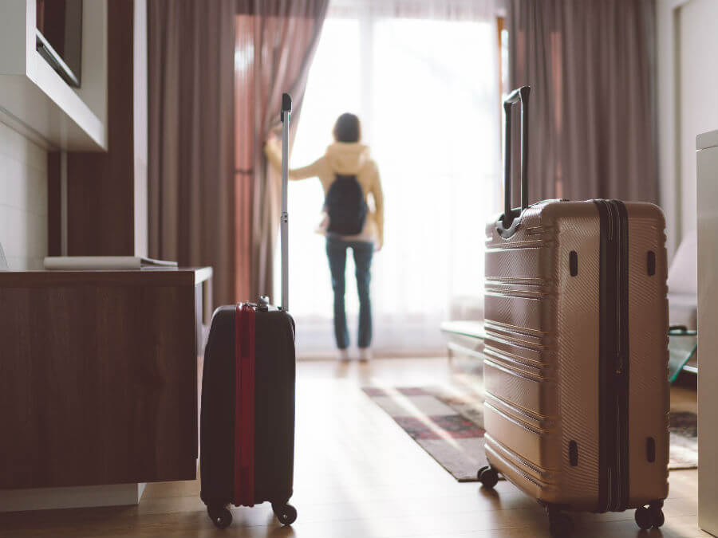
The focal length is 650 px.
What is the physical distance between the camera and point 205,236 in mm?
3961

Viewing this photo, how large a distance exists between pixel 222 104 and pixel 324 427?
2.41m

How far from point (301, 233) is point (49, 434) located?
114 inches

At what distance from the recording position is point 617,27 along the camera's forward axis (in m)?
4.35

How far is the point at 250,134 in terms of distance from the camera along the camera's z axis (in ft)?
13.2

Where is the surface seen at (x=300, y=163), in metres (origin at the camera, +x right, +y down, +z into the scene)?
(-0.37, -0.67, 4.16)

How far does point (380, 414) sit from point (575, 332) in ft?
4.40

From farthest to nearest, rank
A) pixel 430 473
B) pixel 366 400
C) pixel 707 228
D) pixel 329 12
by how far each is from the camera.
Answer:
pixel 329 12 → pixel 366 400 → pixel 430 473 → pixel 707 228

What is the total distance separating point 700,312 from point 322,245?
300 centimetres

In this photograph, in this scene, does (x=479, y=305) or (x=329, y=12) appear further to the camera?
(x=329, y=12)

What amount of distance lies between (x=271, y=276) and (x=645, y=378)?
2937 millimetres

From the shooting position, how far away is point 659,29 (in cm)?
435

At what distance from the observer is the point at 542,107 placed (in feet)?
14.0

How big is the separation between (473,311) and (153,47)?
2406 millimetres

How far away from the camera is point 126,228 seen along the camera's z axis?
2322 millimetres

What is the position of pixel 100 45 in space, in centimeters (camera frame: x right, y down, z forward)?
(-89, -77, 223)

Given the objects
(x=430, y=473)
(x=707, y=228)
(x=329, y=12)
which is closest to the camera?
(x=707, y=228)

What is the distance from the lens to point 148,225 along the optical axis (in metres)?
3.84

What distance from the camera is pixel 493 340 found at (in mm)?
1520

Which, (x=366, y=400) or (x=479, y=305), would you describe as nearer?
(x=366, y=400)

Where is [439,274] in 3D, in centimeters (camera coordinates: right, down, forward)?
(53, 4, 427)

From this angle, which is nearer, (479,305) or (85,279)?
(85,279)

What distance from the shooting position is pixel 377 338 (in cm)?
420
